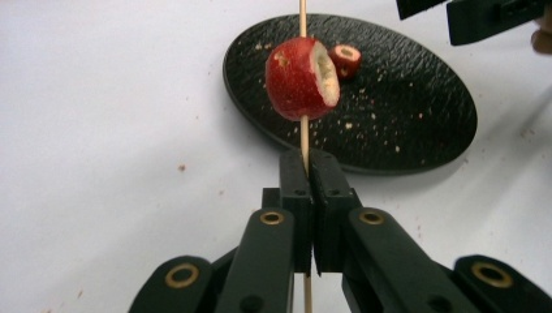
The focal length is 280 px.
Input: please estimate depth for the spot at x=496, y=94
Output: Approximately 11.2 in
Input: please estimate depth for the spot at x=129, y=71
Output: Approximately 9.5 in
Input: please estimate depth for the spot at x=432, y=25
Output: Approximately 14.6 in
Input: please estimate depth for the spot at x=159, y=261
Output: Approximately 5.8 in
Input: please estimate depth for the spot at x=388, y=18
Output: Approximately 14.5 in
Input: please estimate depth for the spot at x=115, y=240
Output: Approximately 5.9 in
